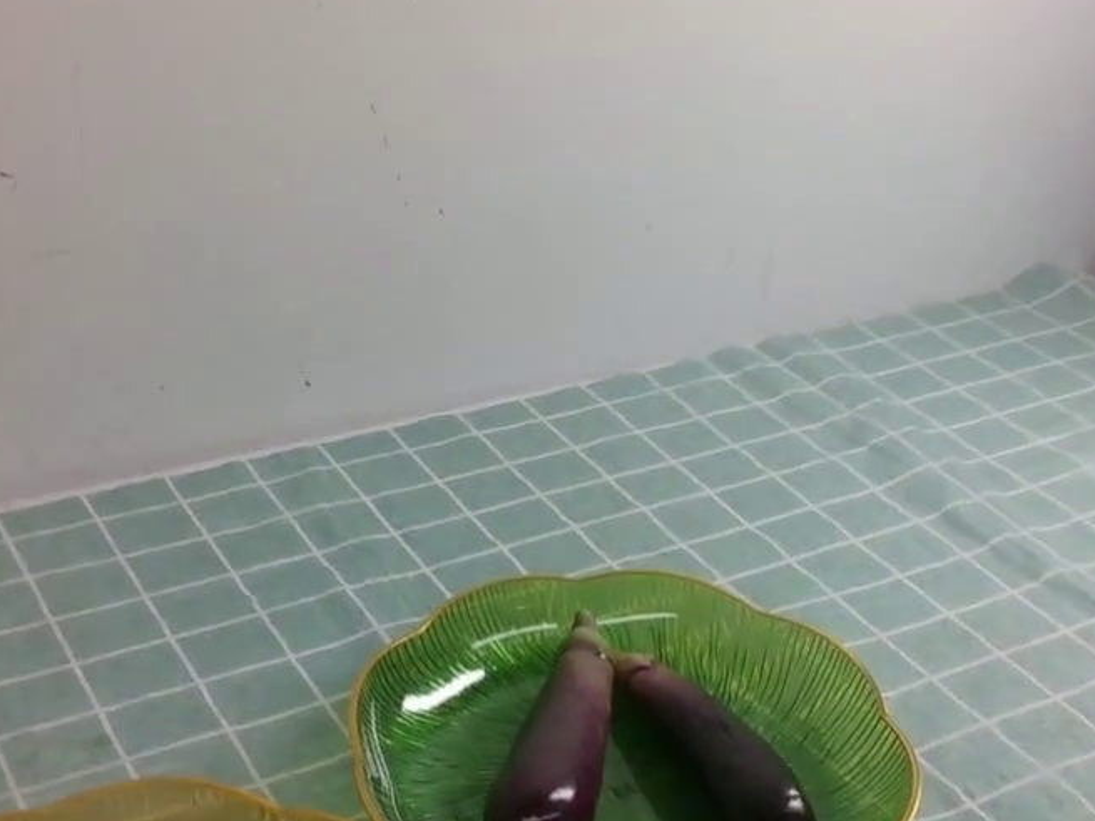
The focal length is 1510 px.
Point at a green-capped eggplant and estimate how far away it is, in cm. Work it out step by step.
Position in the image: (540, 805)
Edge pixels: (524, 725), (604, 764)
Size in pixels = √((604 - 524)² + (764 - 725)²) = 89 px
Physical size ≈ 3.9 cm
Distance = focal length · physical size / size in pixels = 1510 · 3.9 / 89 = 66.2 cm
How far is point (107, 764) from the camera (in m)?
0.68
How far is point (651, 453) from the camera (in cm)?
93.2
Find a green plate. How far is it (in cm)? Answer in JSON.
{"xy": [443, 693], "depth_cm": 70.2}
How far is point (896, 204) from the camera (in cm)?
106.7
